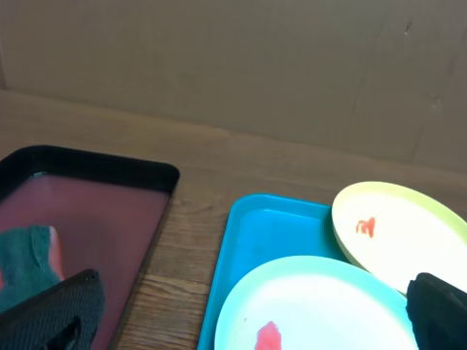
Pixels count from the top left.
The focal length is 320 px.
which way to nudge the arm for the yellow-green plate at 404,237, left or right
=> Right for the yellow-green plate at 404,237.
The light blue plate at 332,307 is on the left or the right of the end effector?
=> Looks like right.
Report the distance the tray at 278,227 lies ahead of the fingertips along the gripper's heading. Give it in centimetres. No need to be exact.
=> About 24 cm.
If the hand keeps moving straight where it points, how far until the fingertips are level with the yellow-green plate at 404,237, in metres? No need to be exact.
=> Still 0.25 m.
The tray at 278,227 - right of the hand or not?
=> Yes
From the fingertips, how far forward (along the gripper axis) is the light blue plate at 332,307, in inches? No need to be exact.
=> Approx. 5 in.
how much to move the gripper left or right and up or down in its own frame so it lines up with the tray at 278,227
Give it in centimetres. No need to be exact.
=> It's 3 cm right and 15 cm down in the gripper's frame.
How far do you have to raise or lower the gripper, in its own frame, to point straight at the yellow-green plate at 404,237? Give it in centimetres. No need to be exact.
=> Move the gripper 17 cm down.
